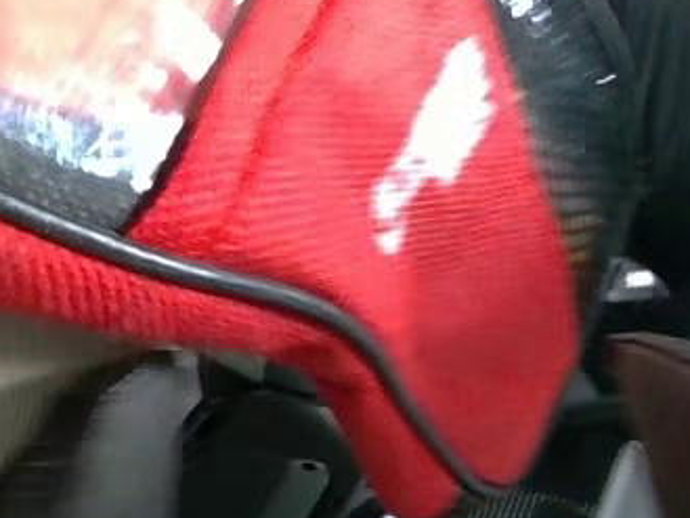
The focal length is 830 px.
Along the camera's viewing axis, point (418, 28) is 115 mm out.
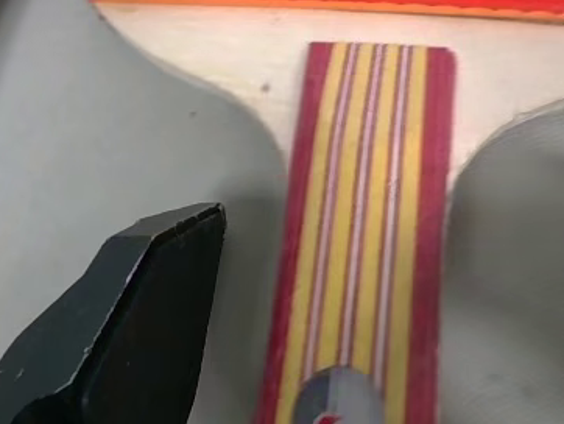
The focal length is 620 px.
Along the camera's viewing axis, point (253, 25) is 106 mm out.
